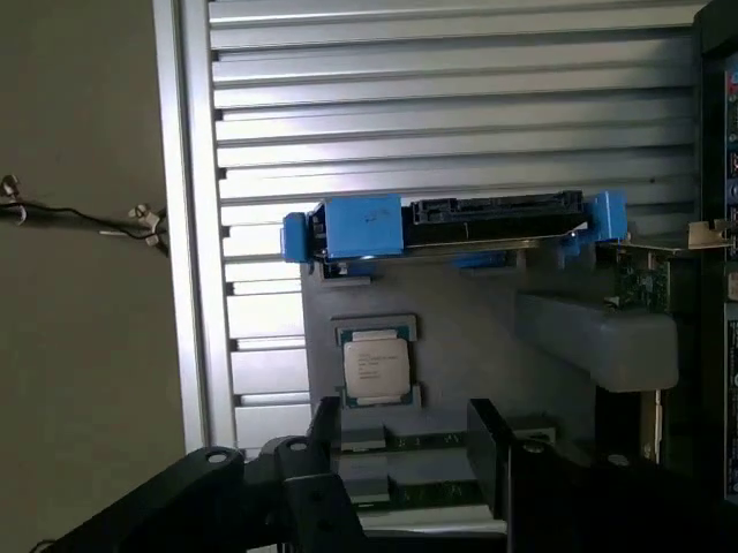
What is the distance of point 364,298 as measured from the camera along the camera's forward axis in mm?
305

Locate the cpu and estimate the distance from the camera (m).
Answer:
(377,368), 0.293 m

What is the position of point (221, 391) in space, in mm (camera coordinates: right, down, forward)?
(-102, 76, 315)

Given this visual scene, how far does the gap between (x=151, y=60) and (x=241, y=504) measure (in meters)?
1.282

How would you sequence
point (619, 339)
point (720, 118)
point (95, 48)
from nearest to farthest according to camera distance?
point (619, 339) → point (720, 118) → point (95, 48)

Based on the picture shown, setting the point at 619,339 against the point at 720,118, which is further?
the point at 720,118

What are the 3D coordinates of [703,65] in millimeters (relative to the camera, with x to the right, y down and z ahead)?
(214, -139, 287)

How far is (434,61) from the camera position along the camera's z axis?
307 mm

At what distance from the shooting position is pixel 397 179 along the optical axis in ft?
1.020

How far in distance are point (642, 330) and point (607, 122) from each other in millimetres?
199

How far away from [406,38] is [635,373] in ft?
0.831

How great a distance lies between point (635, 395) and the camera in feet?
0.788

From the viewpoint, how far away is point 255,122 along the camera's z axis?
308 mm

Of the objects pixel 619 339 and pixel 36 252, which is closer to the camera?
pixel 619 339

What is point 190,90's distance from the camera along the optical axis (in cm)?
30.7

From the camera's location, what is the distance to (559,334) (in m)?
0.221

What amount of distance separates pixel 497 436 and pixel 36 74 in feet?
4.702

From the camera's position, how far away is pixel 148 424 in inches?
44.69
